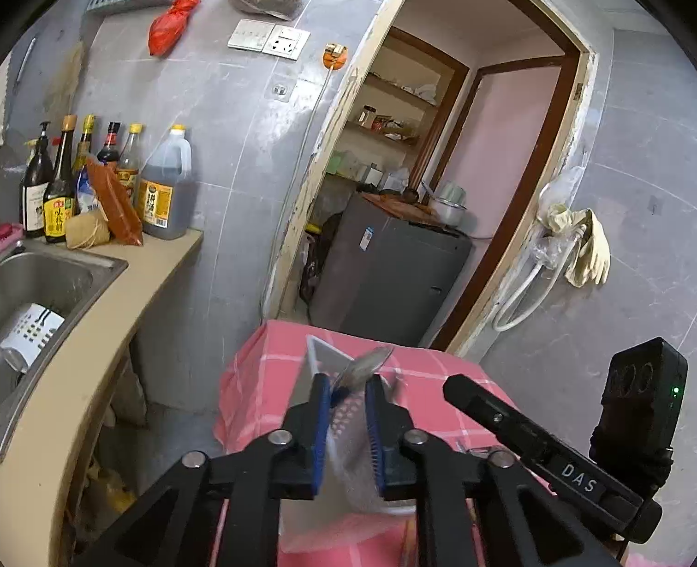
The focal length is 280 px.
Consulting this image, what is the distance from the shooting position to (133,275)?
389 millimetres

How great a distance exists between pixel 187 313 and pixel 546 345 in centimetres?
114.1

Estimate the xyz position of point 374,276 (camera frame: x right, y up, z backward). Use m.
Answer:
(0.110, 0.031, -1.216)

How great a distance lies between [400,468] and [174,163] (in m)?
0.641

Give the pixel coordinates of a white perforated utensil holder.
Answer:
(322, 353)

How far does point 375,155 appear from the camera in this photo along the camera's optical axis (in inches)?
75.58

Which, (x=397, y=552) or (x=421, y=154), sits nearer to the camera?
(x=397, y=552)

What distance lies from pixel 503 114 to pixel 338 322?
4.813ft

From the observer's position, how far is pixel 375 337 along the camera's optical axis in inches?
54.37

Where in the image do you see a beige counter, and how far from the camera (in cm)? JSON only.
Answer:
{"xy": [167, 261], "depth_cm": 46.7}

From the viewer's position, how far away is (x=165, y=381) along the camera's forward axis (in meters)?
0.824

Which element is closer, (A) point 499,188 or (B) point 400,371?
(B) point 400,371

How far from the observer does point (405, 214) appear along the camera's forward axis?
1.178 m

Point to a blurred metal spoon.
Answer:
(368, 363)

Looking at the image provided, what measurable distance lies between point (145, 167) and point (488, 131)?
64.02 inches

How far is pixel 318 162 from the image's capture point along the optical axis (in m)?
0.634

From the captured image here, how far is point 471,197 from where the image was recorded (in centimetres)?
140.8

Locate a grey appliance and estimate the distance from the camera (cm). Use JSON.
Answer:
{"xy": [389, 275], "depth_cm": 122.7}

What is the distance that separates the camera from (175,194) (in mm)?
495

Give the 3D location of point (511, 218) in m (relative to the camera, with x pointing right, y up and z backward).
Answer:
(0.585, 0.247, -0.891)

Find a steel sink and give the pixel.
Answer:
(52, 284)

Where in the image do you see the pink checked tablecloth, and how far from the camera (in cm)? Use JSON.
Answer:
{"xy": [255, 395], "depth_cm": 31.9}

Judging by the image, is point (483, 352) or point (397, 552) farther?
point (483, 352)
